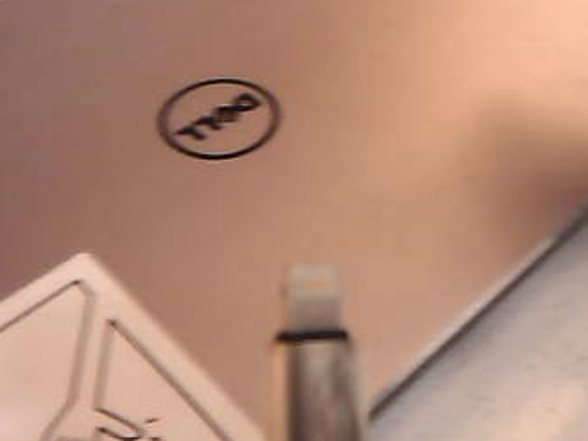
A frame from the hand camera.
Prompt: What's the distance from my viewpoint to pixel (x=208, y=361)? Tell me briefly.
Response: About 22.6 cm.

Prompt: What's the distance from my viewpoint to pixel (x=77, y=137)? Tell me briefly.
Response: About 28.4 cm.

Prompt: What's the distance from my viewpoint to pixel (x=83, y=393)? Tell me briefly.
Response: About 22.2 cm.

